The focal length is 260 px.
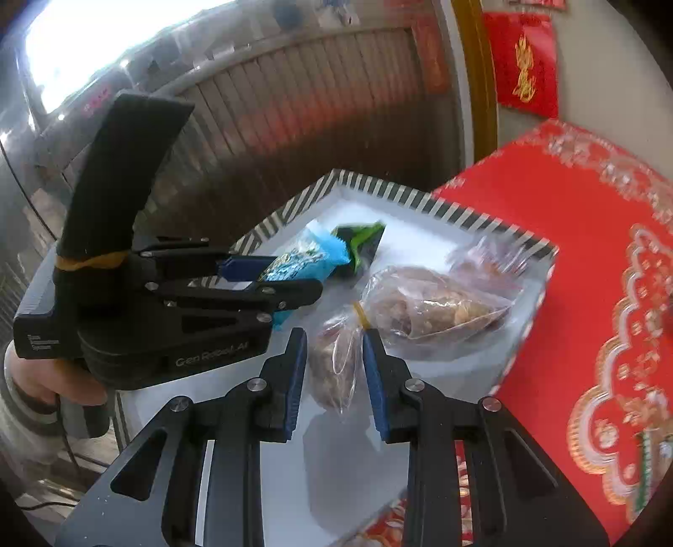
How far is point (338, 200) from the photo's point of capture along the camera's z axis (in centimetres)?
27.8

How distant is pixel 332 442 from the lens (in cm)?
12.6

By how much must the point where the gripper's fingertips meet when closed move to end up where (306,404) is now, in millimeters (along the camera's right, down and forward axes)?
(-18, 44, 16)

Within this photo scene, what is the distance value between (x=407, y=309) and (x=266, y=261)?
105 millimetres

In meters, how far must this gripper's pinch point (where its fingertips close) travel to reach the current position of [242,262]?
0.085

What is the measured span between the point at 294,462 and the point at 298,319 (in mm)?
103

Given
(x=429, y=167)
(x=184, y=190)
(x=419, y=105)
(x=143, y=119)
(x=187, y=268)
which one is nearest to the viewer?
(x=143, y=119)

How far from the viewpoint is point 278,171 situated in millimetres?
376

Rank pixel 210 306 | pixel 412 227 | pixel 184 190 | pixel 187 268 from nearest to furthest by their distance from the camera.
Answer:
pixel 210 306 → pixel 187 268 → pixel 412 227 → pixel 184 190

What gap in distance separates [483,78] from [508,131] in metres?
0.164

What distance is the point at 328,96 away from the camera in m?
0.342

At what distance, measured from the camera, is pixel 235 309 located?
4.61 inches

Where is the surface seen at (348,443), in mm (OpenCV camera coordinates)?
(8, 95, 123)

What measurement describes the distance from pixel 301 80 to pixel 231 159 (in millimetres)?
160

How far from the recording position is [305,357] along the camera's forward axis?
108 mm

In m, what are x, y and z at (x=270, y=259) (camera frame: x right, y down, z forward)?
(-0.045, -0.011, 0.182)

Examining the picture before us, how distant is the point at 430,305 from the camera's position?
12.1 centimetres

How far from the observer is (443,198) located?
0.792ft

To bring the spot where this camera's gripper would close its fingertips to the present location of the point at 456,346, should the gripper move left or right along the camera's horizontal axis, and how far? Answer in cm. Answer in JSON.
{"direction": "right", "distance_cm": 6.9}

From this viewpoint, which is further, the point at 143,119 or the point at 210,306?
the point at 210,306

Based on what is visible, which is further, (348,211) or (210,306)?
(348,211)

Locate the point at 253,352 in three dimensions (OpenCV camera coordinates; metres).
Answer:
(-0.035, 0.035, 0.108)

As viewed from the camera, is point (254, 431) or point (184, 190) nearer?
point (254, 431)

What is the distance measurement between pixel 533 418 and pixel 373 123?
18.74 inches

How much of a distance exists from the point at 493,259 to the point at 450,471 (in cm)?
12.6

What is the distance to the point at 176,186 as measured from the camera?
30.3cm

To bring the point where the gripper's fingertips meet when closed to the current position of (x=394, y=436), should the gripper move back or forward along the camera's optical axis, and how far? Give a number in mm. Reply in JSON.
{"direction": "back", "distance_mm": 65}
